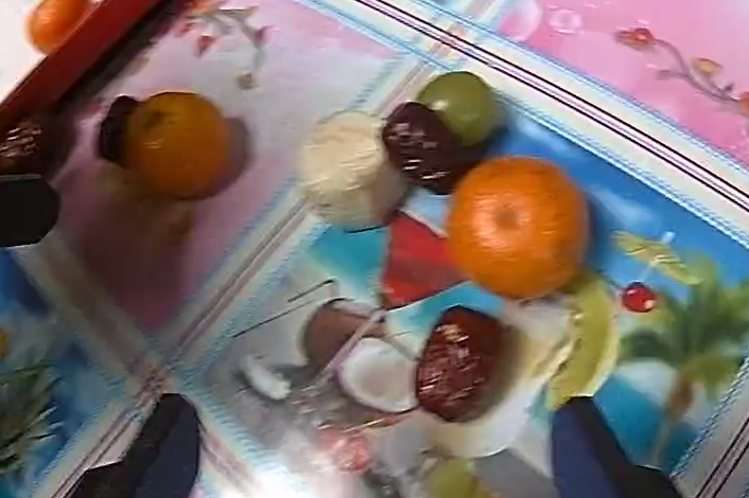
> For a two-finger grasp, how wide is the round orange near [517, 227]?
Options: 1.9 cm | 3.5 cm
3.5 cm
